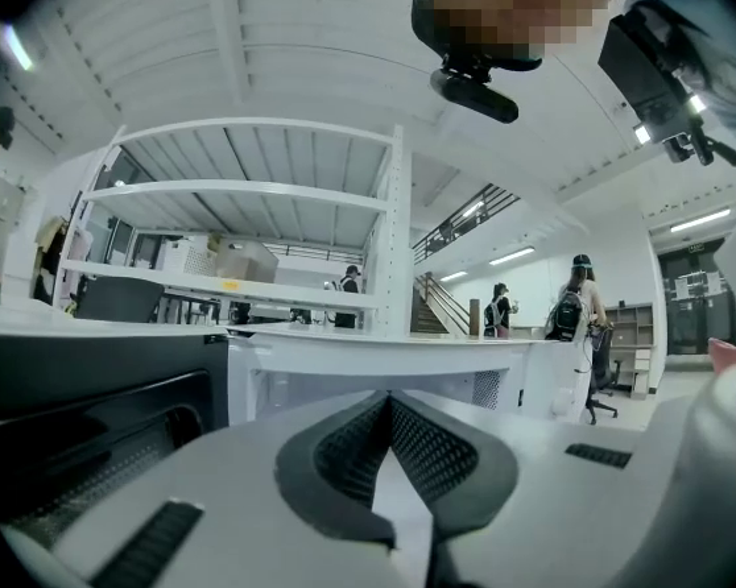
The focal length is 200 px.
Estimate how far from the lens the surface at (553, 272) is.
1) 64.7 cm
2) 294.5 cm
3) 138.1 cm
2
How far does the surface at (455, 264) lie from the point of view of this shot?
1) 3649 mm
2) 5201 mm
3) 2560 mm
2
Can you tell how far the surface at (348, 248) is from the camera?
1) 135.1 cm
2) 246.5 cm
1
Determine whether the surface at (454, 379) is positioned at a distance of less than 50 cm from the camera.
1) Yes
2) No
1
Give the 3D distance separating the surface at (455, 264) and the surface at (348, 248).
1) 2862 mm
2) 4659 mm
2
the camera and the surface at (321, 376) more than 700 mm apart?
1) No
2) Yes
1
